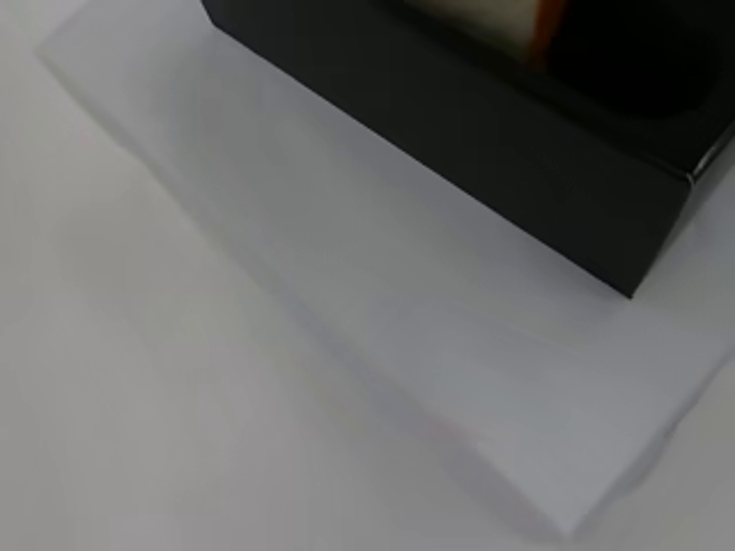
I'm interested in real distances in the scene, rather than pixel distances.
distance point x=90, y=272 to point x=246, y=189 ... 15.9 cm
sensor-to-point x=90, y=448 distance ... 33.8 cm
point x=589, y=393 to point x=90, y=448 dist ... 24.2 cm
